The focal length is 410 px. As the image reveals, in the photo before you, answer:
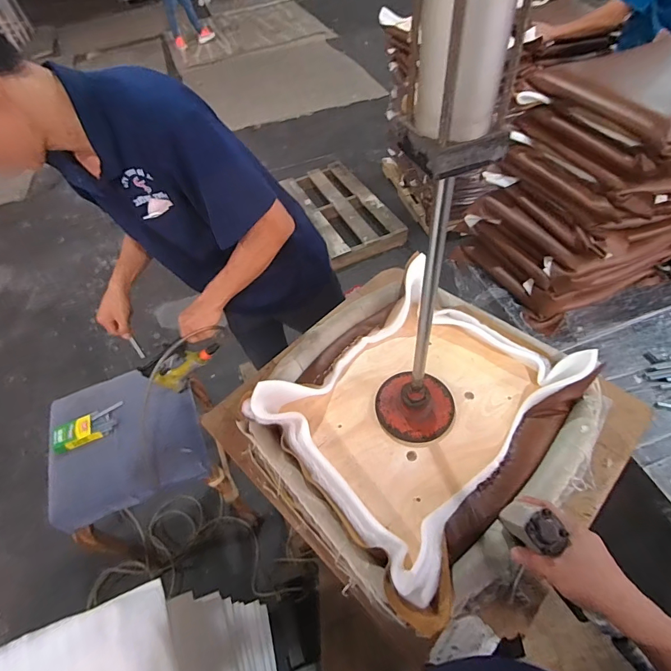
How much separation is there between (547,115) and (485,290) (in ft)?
1.829

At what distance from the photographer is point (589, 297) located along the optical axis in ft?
4.142

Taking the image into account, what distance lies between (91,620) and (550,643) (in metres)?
1.252

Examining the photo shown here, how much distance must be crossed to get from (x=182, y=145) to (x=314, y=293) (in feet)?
1.917

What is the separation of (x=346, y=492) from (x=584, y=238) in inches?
35.81

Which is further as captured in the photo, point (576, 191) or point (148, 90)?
point (576, 191)

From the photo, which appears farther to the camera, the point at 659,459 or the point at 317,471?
the point at 659,459

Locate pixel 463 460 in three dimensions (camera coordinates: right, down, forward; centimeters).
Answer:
(22.2, 21.7, 70.7)

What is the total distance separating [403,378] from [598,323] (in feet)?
2.787

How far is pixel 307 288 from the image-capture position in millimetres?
1130

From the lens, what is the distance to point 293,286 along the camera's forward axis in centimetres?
107.0

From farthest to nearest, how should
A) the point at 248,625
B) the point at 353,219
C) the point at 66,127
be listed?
the point at 353,219 > the point at 248,625 > the point at 66,127

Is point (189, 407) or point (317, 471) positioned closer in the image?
point (317, 471)

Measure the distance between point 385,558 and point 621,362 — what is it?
0.978m

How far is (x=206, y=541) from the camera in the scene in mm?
1707

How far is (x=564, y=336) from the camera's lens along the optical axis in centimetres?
126.2

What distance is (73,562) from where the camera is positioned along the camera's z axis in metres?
1.695

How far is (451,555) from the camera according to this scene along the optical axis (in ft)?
1.983

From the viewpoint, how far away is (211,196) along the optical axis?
0.698m

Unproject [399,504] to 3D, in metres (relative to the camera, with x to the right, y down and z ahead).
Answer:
(0.108, 0.284, 0.683)

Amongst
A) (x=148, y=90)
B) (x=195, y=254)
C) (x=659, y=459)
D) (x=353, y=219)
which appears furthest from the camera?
(x=353, y=219)

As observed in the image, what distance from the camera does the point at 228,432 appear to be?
872 millimetres

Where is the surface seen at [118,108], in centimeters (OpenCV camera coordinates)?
(-32.1, -33.6, 60.3)
